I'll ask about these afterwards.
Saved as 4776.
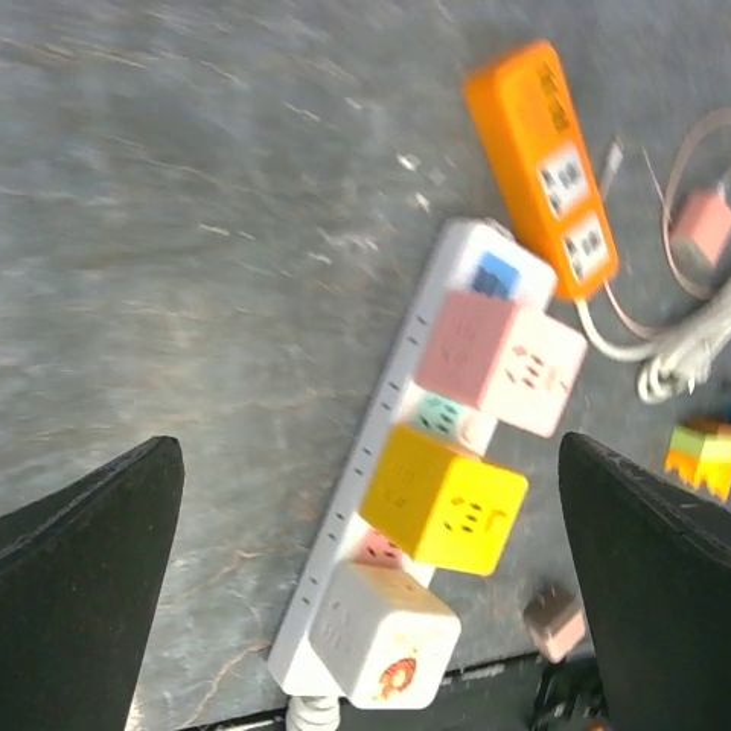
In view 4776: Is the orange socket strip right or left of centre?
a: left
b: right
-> b
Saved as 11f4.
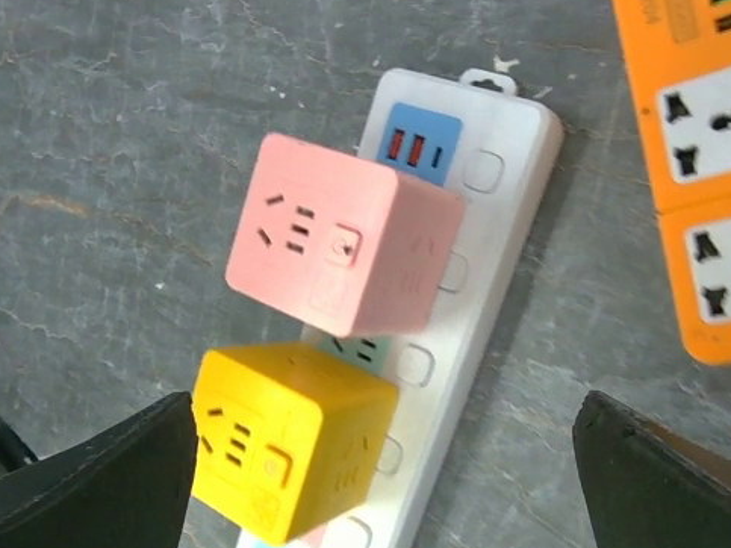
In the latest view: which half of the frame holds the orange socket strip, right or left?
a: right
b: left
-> a
